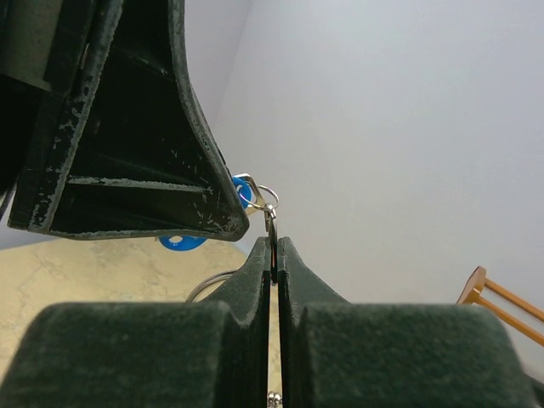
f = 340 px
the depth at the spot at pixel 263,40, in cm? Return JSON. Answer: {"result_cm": 82.9}
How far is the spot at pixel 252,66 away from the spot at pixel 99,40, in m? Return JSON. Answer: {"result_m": 0.854}
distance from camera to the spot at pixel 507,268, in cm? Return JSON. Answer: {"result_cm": 60.8}
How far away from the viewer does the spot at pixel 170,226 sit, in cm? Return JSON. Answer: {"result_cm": 13.3}
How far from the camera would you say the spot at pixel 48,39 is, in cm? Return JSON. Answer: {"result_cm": 6.6}
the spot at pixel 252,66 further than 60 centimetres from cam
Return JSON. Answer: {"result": true}
